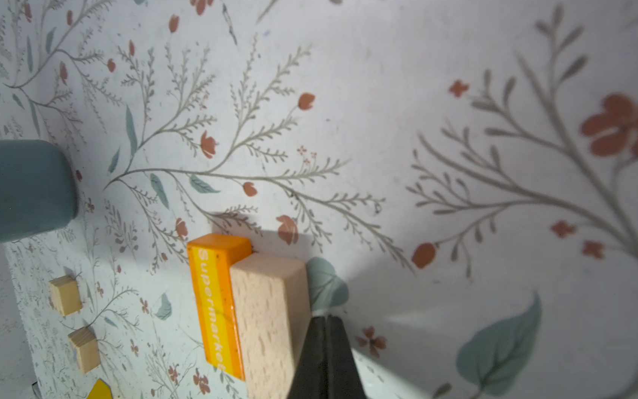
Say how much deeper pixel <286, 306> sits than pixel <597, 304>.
1.4 inches
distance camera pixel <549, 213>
2.3 inches
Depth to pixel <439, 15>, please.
2.5 inches
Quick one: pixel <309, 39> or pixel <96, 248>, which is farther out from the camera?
Pixel <96, 248>
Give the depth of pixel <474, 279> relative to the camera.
2.8 inches
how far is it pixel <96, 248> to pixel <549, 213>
11.8 inches
